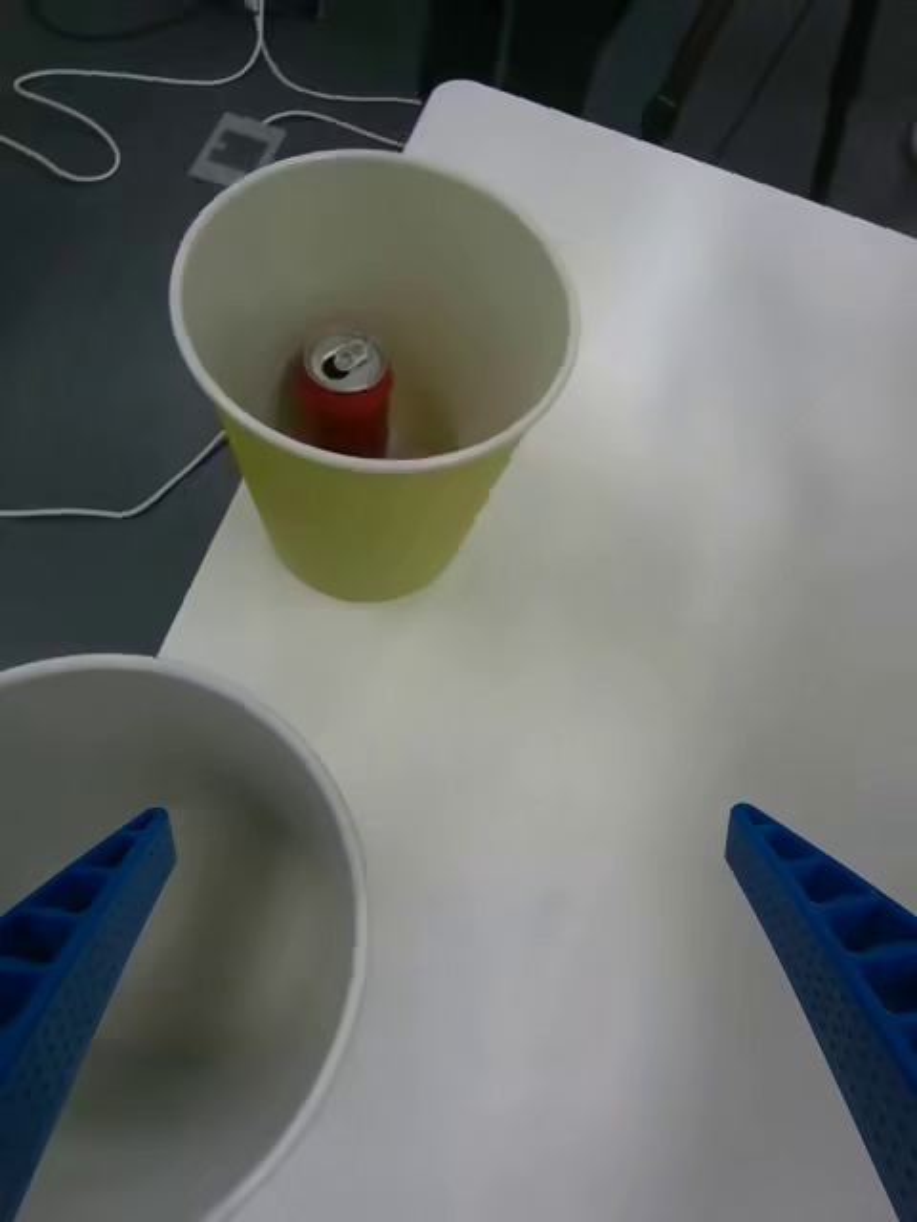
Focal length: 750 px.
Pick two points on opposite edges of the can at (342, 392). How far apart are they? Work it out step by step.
True size ≈ 6.2 cm
Edges: (296, 388), (387, 397)
Size in pixels = sqrt((387 - 296)^2 + (397 - 388)^2) = 91 px
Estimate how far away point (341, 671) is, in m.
0.550
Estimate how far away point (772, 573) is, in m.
0.637
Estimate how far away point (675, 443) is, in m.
0.671
